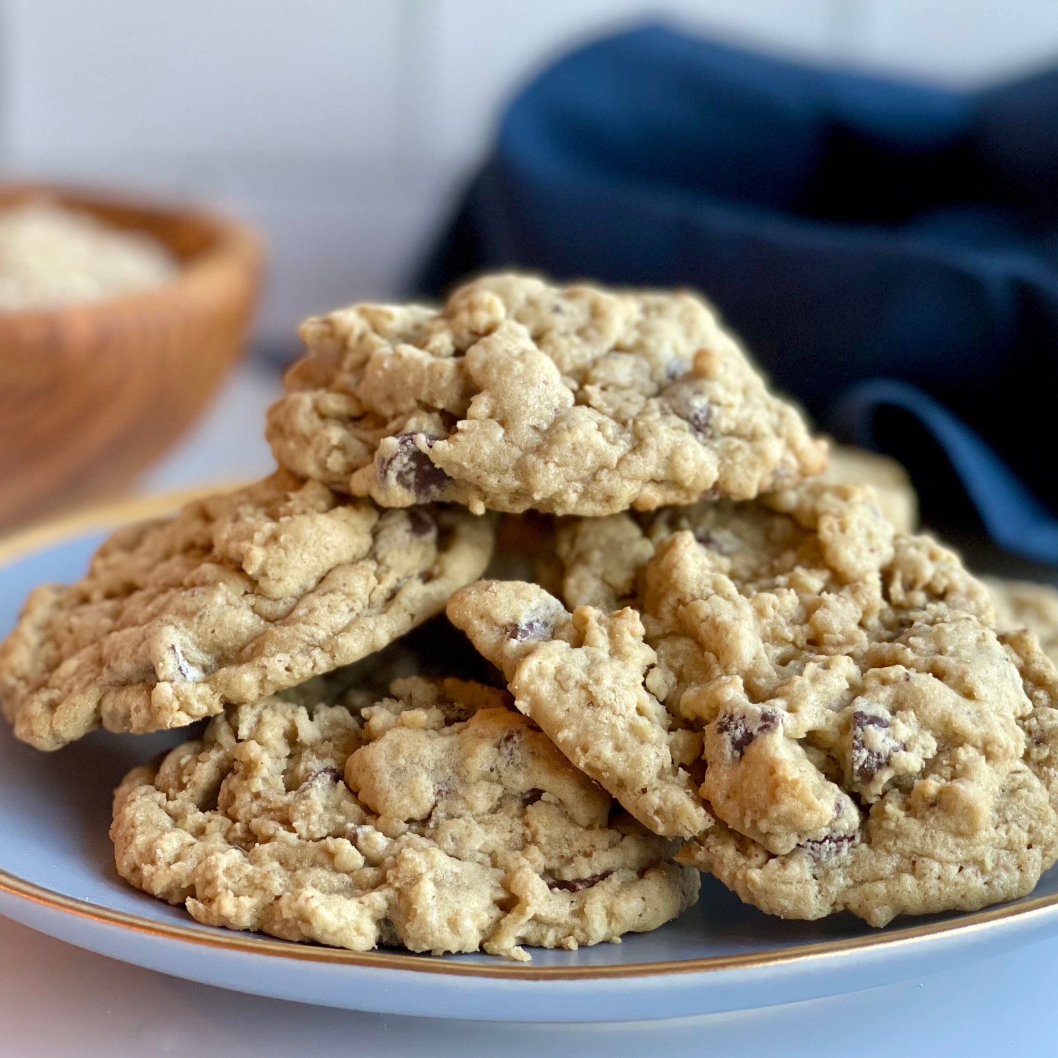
(1) Give me the range from the camera to the cookie at (394, 829).
Solution: 26.6 centimeters
(2) Along its longest axis, how long is the cookie at (394, 829)?
Solution: 7.8 centimeters
(3) Roughly how far is the cookie at (394, 829) from the chocolate chip at (870, 753) in the actual scene?
Solution: 6.4 centimeters
